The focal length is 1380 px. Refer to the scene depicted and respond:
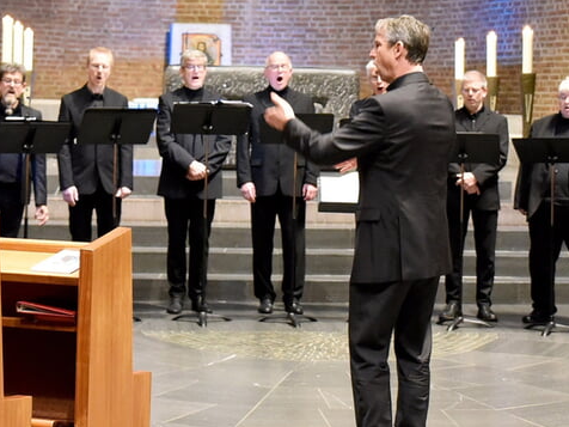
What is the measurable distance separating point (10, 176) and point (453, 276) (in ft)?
8.35

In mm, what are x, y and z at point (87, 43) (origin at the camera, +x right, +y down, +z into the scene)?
(-2411, -2086, 17074)

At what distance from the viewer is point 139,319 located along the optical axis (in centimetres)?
767

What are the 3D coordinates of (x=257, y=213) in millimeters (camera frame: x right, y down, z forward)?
(-150, 0, 7759)

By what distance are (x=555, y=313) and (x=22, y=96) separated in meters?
3.31

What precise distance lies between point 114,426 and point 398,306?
0.94 metres

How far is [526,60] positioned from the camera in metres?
8.68

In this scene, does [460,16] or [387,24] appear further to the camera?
[460,16]

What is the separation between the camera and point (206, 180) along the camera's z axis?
7405 millimetres

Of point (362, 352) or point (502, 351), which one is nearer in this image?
point (362, 352)

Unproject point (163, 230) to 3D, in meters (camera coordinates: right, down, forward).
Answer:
(-0.80, 0.11, 9.20)

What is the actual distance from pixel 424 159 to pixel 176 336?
3253 mm

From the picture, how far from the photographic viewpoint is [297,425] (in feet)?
17.1

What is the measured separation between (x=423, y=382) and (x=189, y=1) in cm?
1351

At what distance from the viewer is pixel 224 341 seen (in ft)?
23.2

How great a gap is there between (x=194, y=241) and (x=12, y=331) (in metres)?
3.65

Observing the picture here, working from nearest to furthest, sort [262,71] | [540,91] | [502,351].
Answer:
[502,351], [262,71], [540,91]

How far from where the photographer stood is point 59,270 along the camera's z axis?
12.1 feet

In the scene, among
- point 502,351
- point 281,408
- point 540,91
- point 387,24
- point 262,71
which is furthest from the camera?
point 540,91

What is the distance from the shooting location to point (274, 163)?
299 inches

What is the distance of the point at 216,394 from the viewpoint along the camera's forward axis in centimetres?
578

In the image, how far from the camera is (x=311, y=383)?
6.02 metres

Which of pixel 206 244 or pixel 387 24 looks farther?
pixel 206 244
